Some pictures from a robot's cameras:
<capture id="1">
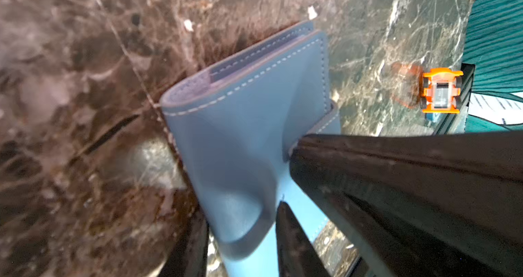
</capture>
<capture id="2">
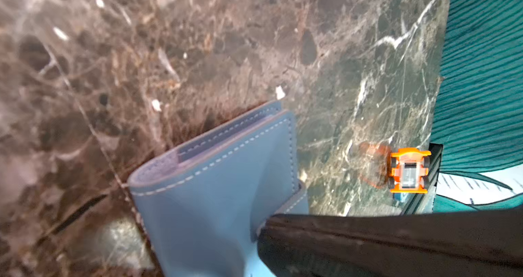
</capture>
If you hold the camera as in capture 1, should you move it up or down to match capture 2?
up
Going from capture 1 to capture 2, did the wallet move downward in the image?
yes
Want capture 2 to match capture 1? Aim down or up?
down
